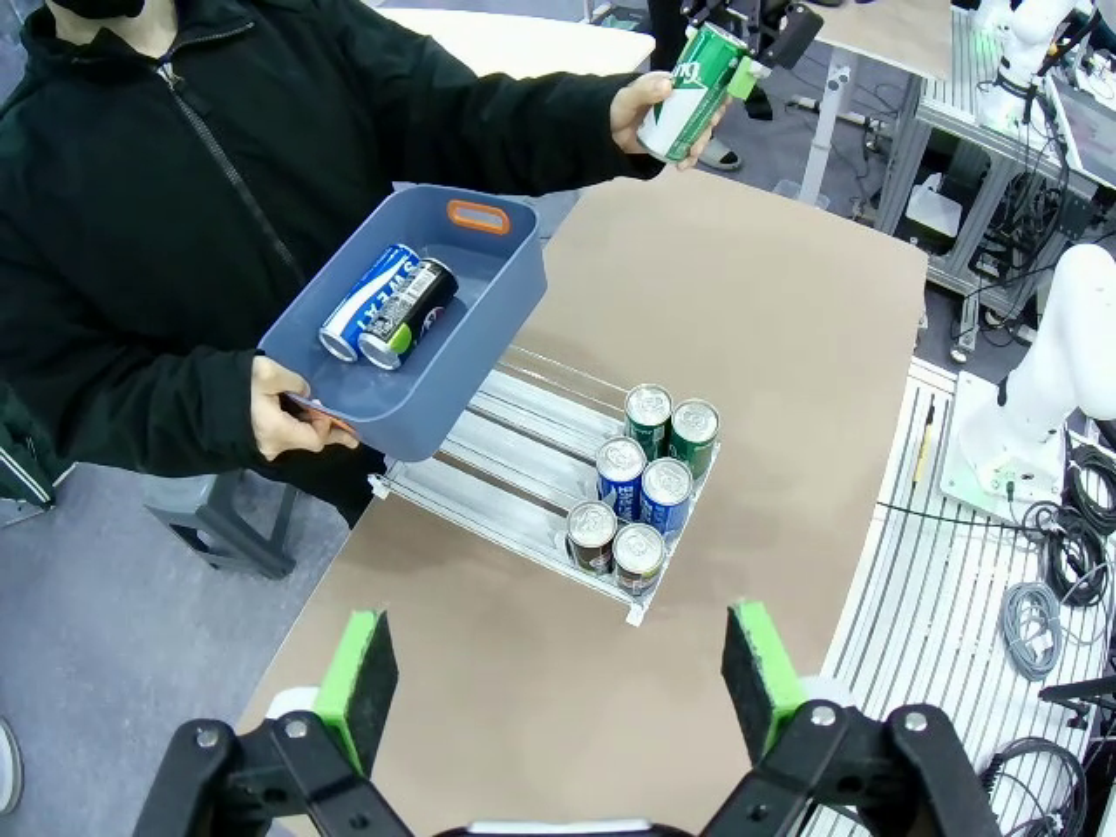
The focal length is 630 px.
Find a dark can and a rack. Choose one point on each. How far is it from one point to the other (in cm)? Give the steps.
Dark can: pixel (408, 314), depth ~ 59.7 cm
Rack: pixel (513, 466), depth ~ 79.6 cm
Difference in the image plane ~ 18.5 cm
Depth difference = 79.6 - 59.7 = 19.9 cm
Total distance = sqrt(difference in the image plane**2 + depth difference**2) = sqrt(18.5**2 + 19.9**2) = 27.2 cm
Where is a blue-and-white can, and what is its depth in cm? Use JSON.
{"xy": [361, 304], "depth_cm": 60.5}
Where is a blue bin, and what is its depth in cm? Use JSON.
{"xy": [401, 410], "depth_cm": 51.8}
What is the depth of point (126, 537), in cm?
175.5
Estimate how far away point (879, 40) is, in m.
1.285
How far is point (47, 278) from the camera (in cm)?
43.3
